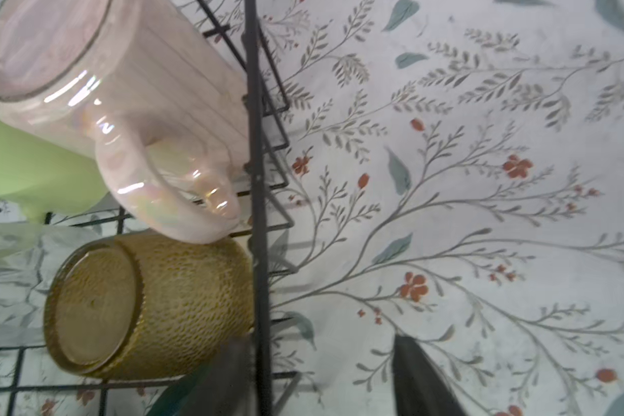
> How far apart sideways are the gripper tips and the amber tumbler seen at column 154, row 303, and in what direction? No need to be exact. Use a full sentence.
The off-center distance of the amber tumbler seen at column 154, row 303 from the gripper centerline is 0.07 m to the left.
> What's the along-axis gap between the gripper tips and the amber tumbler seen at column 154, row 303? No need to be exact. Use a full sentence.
Along the tool axis, the amber tumbler seen at column 154, row 303 sits beyond the tool tip by 0.04 m.
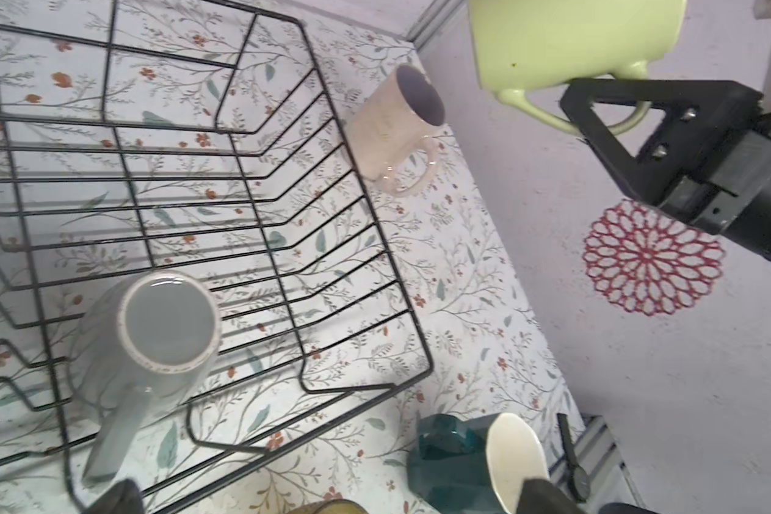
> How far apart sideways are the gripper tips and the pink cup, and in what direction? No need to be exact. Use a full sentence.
The off-center distance of the pink cup from the gripper centerline is 0.05 m to the right.
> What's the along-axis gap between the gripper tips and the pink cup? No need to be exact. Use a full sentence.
Along the tool axis, the pink cup sits beyond the tool tip by 0.44 m.
